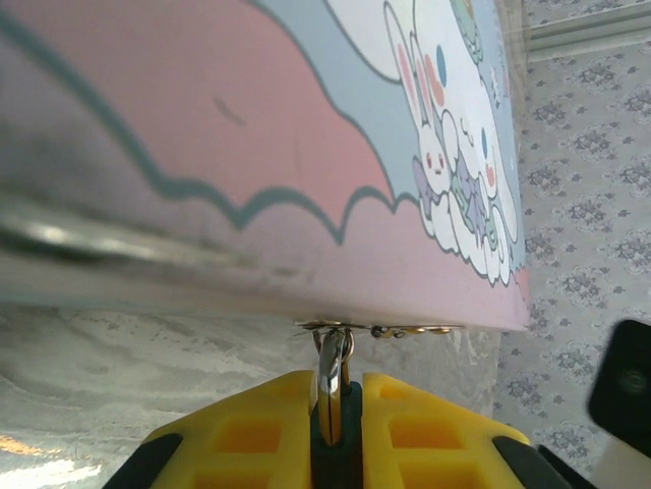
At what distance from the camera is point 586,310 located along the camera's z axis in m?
0.60

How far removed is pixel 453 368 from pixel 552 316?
31.7 cm

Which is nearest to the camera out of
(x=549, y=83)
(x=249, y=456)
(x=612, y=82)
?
(x=249, y=456)

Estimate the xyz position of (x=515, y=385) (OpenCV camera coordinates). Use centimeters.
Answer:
(29.3, 22.3, 62.9)

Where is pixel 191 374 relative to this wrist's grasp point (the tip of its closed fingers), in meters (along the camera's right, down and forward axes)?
(-0.050, 0.010, 0.046)

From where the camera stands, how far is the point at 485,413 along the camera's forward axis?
545 millimetres

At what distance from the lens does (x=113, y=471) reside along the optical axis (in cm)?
11.7

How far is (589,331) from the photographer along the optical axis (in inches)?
23.30

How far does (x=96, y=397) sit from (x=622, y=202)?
2.347 feet

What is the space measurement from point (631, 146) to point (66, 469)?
0.76 m

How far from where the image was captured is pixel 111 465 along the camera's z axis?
0.12 metres

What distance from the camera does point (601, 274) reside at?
1.962 feet

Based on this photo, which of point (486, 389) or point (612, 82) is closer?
point (486, 389)

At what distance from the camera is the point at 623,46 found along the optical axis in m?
0.64

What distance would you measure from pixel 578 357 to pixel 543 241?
18.3 centimetres

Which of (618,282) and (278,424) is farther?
(618,282)

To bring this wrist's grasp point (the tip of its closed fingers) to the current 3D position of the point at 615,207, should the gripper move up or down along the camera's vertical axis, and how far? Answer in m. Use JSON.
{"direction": "up", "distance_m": 0.093}

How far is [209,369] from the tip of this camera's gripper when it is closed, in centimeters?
6.9

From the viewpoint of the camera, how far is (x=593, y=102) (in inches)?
25.49

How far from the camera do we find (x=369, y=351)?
24.7 cm

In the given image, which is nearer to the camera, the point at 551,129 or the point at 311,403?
the point at 311,403

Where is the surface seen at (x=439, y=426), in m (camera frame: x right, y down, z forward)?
(0.019, 0.032, 0.069)

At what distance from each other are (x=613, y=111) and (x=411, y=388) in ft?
2.44

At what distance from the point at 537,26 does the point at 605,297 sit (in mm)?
465

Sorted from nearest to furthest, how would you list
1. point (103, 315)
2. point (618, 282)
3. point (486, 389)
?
point (103, 315)
point (486, 389)
point (618, 282)

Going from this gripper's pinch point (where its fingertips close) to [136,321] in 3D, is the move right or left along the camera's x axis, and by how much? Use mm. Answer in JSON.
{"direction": "left", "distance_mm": 60}

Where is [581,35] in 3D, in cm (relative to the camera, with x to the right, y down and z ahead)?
(41.8, -34.9, 65.7)
